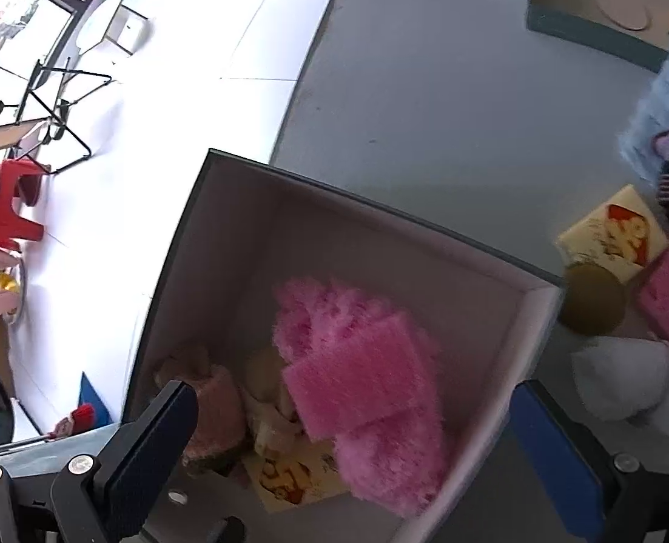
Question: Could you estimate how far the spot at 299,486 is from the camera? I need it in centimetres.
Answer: 22.9 centimetres or so.

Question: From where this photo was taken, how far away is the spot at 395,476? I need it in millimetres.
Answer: Roughly 173 millimetres from the viewpoint.

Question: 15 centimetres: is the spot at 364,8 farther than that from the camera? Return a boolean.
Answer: true

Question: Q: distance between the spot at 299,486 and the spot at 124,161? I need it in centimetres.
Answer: Looks like 126.7 centimetres.

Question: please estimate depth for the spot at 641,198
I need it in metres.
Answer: Approximately 0.178 metres.

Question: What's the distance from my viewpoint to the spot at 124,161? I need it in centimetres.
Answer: Looks like 112.5 centimetres.

